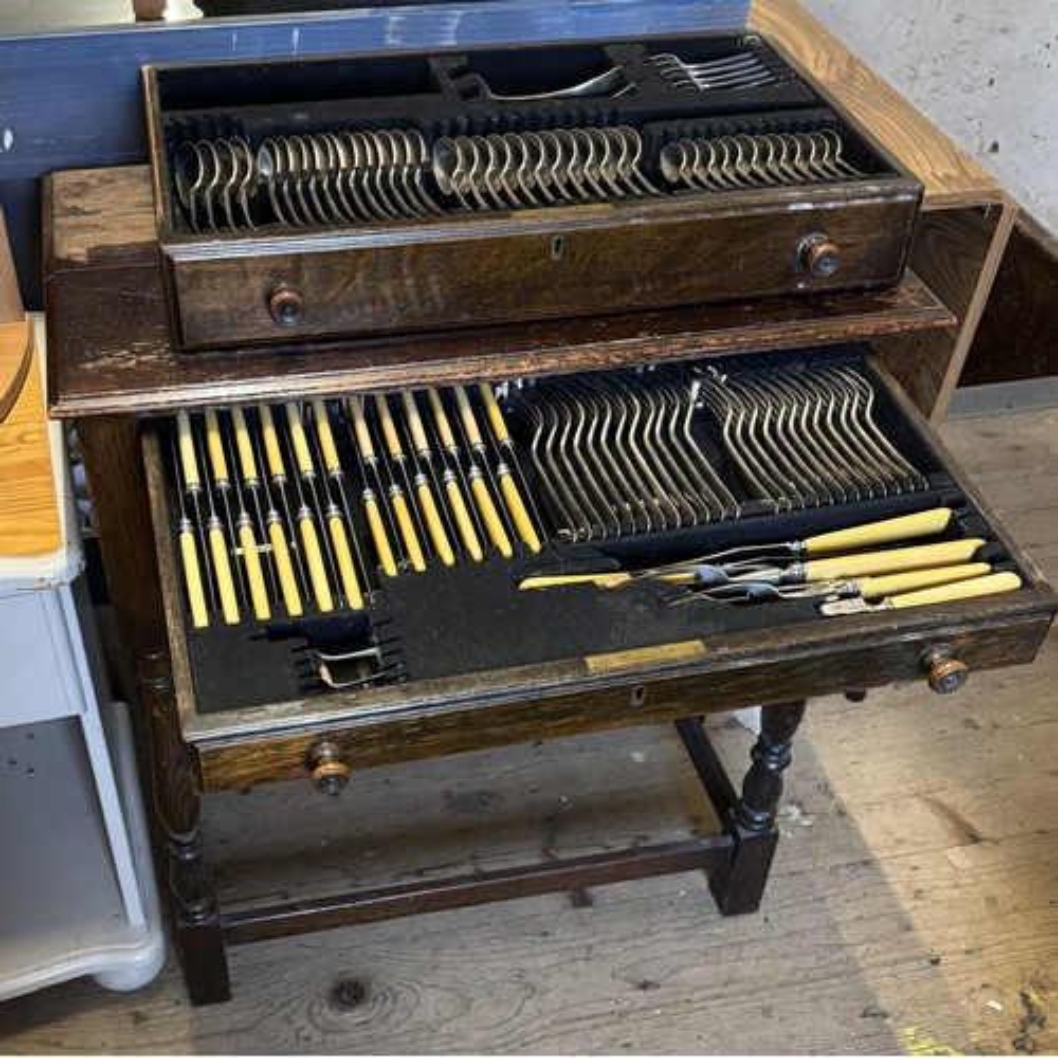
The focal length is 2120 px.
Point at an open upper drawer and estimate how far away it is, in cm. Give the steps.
Position in the image: (508, 187)
Edges: (159, 199), (915, 180)
Apparent size = √((915 - 159)² + (199 - 180)²) = 756 px
True size ≈ 55.6 cm
Depth = focal length × true size / apparent size = 2120 × 55.6 / 756 = 155.9 cm
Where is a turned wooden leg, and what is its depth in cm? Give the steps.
Position in the image: (183, 838)
Edges: (153, 652), (212, 999)
Apparent size = √((212 - 153)² + (999 - 652)²) = 352 px
True size ≈ 27.4 cm
Depth = focal length × true size / apparent size = 2120 × 27.4 / 352 = 165.0 cm
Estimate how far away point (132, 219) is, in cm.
161.3
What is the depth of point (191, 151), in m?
1.569
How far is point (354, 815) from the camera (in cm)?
196.9
